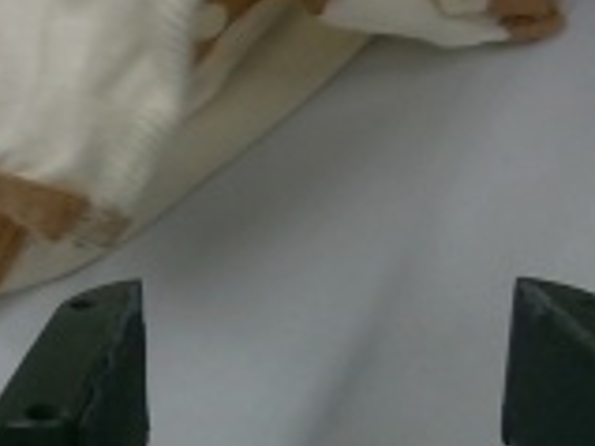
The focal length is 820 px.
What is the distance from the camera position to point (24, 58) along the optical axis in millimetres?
137

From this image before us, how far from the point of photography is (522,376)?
9.8 centimetres

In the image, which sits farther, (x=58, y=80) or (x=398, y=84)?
(x=398, y=84)

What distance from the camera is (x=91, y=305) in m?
0.09

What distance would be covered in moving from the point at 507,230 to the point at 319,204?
36mm

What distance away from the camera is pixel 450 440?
0.457 feet

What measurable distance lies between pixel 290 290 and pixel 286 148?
31 mm

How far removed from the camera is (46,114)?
0.420ft

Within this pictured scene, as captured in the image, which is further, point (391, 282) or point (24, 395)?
point (391, 282)

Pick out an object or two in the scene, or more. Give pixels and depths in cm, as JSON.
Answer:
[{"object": "bag", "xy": [72, 80], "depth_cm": 12.8}]

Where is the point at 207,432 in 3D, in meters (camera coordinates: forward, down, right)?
(0.147, 0.039, -0.017)

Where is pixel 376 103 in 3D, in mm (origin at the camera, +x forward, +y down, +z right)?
(169, -24, 16)

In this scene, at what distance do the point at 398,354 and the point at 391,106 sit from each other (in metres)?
0.05

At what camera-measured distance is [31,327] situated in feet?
0.54

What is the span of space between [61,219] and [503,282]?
0.08m

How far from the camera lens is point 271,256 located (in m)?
0.16

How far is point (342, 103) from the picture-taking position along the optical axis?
17.1 centimetres

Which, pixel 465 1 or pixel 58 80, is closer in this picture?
pixel 58 80
